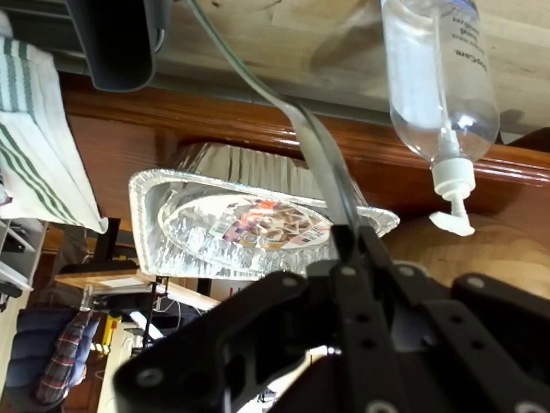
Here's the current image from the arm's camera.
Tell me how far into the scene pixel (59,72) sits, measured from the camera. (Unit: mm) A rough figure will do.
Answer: 380 mm
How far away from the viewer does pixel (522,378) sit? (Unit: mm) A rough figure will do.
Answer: 76 mm
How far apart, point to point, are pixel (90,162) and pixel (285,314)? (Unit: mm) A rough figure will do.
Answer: 412 mm
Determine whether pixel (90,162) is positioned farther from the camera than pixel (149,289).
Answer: no
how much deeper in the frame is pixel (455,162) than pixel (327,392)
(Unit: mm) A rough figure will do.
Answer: 243 mm
